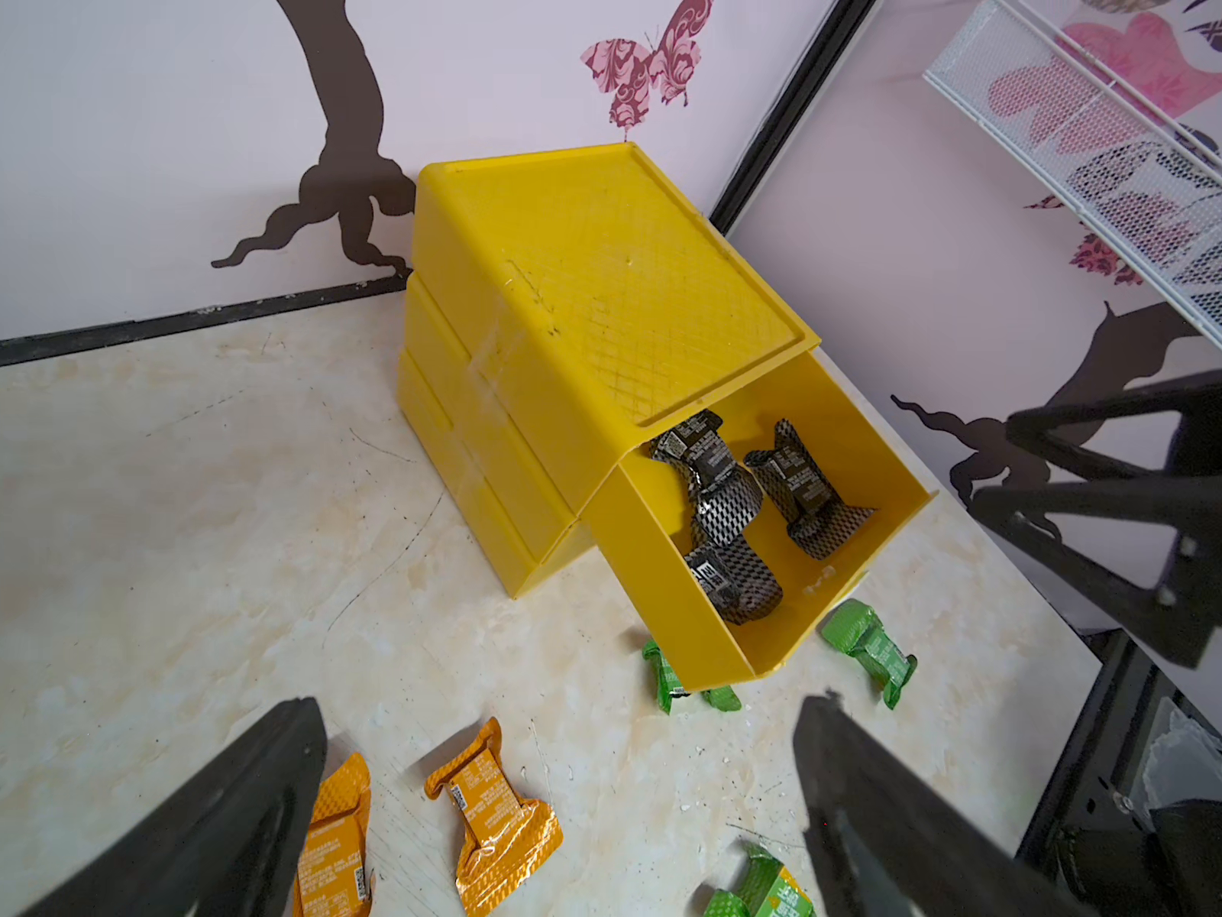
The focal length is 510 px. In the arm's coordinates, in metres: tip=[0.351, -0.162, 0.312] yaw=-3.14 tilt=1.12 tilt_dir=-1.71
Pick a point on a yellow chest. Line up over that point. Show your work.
Yellow chest: pixel (601, 262)
Going straight down, the gripper lands at: (417, 808)
Offset right in the picture ~ 0.054 m
Offset up in the picture ~ 0.246 m
Picture right, in the arm's axes = (cos(yaw), sin(yaw)) = (cos(-3.14), sin(-3.14)) = (-1.000, -0.002)
Picture up, in the arm's axes = (-sin(yaw), cos(yaw)) = (0.002, -1.000)
Move = offset right * picture right + offset up * picture up = 0.054 * (-1.000, -0.002) + 0.246 * (0.002, -1.000) = (-0.054, -0.246) m
New position = tip + move = (0.351, -0.162) + (-0.054, -0.246) = (0.297, -0.408) m
Distance to move = sqrt((-0.054)**2 + (-0.246)**2) = 0.252 m
Lined up before moving (within 0.02 m)? 0.252 >= 0.02, so no
